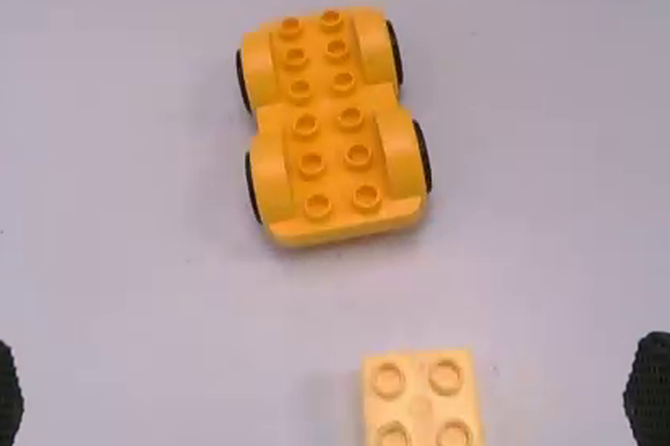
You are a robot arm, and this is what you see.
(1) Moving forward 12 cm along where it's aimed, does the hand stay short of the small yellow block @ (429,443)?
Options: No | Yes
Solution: No
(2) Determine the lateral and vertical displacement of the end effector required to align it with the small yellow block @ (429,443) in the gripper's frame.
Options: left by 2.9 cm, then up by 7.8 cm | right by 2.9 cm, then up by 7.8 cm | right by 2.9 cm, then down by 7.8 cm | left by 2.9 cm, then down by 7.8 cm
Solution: right by 2.9 cm, then down by 7.8 cm
